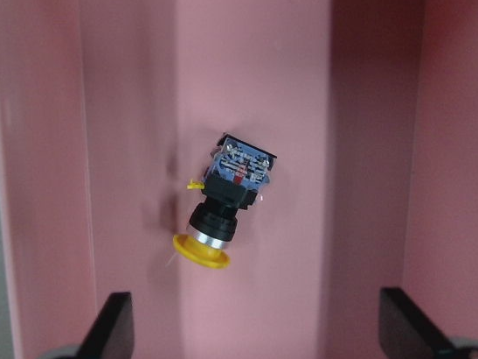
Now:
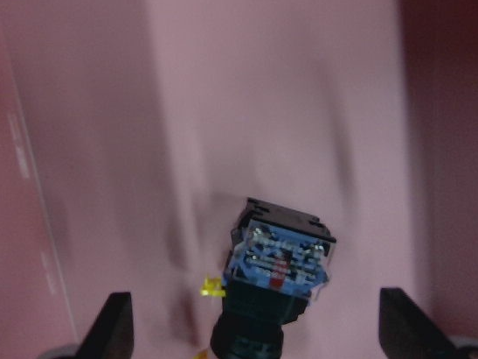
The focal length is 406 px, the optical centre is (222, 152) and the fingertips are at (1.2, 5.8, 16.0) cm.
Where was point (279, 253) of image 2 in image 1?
[241, 160]
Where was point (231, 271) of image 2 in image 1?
[210, 170]
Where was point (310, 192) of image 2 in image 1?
[264, 134]
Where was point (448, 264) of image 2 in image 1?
[346, 195]
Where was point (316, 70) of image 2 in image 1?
[276, 56]
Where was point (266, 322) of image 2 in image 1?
[228, 206]
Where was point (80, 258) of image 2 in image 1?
[106, 161]
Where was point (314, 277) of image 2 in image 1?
[261, 178]
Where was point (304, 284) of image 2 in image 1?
[255, 182]
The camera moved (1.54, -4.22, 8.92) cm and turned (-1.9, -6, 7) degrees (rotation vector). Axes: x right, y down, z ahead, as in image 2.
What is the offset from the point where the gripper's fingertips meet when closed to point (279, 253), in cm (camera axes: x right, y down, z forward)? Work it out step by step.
Same point in image 1: (241, 160)
Lens distortion: small
Corrected for the turn = (241, 160) rotated by (1.9, 6, -7) degrees = (284, 142)
Disparity in y = 142 - 253 = -111 px
Pixels from centre = 142 - 152 = -10 px
Depth = (focal length · move down - pixels from centre · move ahead) / disparity = (406 · (-4.22) - (-10) · 8.92) / (-111) = (-1713.32 - (-89.2)) / (-111) = -1624.12 / (-111) = 14.6 cm
Right of the camera = (x - centre x) · depth / focal length = (279 - 222) · 14.6 / 406 = 2.0 cm
Down from the camera = (y - centre y) · depth / focal length = (253 - 152) · 14.6 / 406 = 3.6 cm
From the fingertips = (right, down, depth) - fingertips = (2.0, 3.6, 14.6) - (1.2, 5.8, 16.0) = (0.8, -2.2, -1.4) cm
If I closed now, would that point be between the fingertips? no
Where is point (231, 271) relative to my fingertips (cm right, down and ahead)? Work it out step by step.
Same point in image 1: (210, 170)
Lens distortion: small
Corrected for the turn = (210, 170) rotated by (1.9, 6, -7) degrees = (254, 155)
Disparity in y = 155 - 271 = -116 px
Pixels from centre = 155 - 152 = 3 px
Depth = (focal length · move down - pixels from centre · move ahead) / disparity = (406 · (-4.22) - 3 · 8.92) / (-116) = (-1713.32 - 26.76) / (-116) = -1740.08 / (-116) = 15.0 cm
Right of the camera = (x - centre x) · depth / focal length = (231 - 222) · 15.0 / 406 = 0.3 cm
Down from the camera = (y - centre y) · depth / focal length = (271 - 152) · 15.0 / 406 = 4.4 cm
From the fingertips = (right, down, depth) - fingertips = (0.3, 4.4, 15.0) - (1.2, 5.8, 16.0) = (-0.9, -1.4, -1.0) cm
If I closed now, would that point be between the fingertips? maybe
